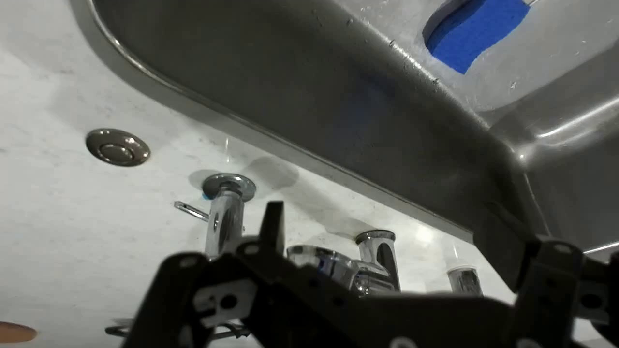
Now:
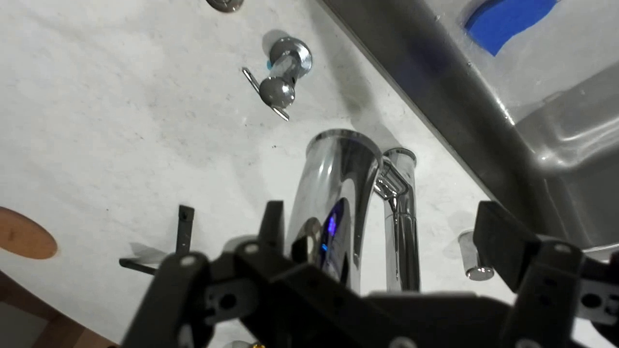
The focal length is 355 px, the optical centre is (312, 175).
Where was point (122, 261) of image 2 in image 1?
[108, 330]
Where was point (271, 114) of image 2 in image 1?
hidden
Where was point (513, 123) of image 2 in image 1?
[489, 127]
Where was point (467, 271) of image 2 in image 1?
hidden
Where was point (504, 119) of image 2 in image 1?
[479, 126]
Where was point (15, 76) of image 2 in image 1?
out of view
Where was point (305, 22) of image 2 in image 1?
[236, 160]
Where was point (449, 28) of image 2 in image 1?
[407, 52]
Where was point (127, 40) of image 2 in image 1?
[21, 199]
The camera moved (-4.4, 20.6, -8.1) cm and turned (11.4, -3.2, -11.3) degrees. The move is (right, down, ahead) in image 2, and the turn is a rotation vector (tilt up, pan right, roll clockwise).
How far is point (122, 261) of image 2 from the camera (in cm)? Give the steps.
Match in image 1: (108, 330)
Lens distortion: small
Corrected for the turn = (108, 330) rotated by (-11.4, 3.2, 11.3) degrees = (80, 369)
Parallax in y = 369 − 261 = 108 px
Pixels from centre = 369 − 175 = 194 px
Depth = (focal length × move down − pixels from centre × move ahead) / parallax = (355 × 20.6 − 194 × (-8.1)) / 108 = (7313 − (-1571.4)) / 108 = 8884.4 / 108 = 82.3 cm
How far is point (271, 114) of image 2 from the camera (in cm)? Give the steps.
Match in image 1: hidden, so can't triangulate
Depth ≈ 48.4 cm
